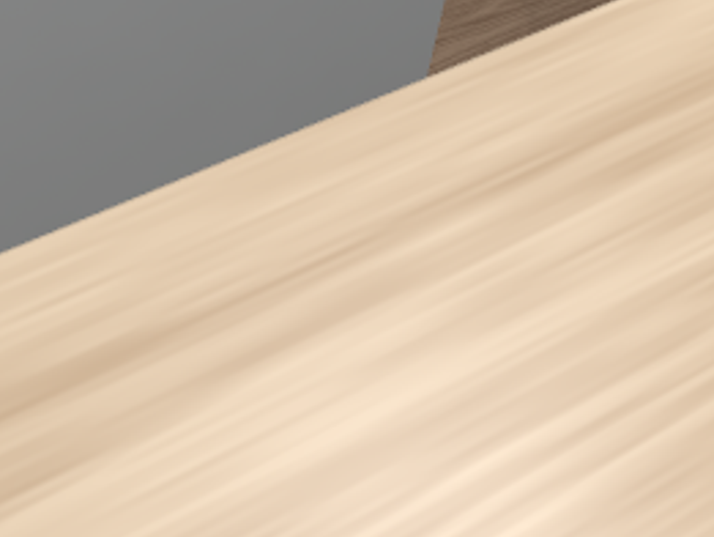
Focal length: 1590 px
[request] The surface at (389, 393) is how far from the camera?
Options: 32.0cm | 59.7cm
[reply] 32.0cm
[request] I want to know how far the surface at (444, 453) is from the camera.
Options: 15.4cm | 31.4cm | 64.0cm
[reply] 31.4cm
[request] How far is the surface at (258, 105) from where the picture was taken?
Options: 52.6cm | 19.9cm | 32.3cm | 85.6cm
[reply] 85.6cm
[request] Looking at this photo, is the surface at (280, 9) farther from the camera than the surface at (313, 458)?
Options: No | Yes
[reply] Yes
[request] Give me the range from the camera to the surface at (548, 58).
Options: 13.8cm | 23.0cm | 63.9cm | 38.3cm
[reply] 38.3cm
[request] how far away is the surface at (222, 294) from the camera in this shot
Options: 68.0cm | 16.0cm | 140.0cm | 33.0cm
[reply] 33.0cm
[request] How far is the surface at (444, 453) from the surface at (548, 58)?
Options: 7.1cm | 11.5cm
[reply] 11.5cm
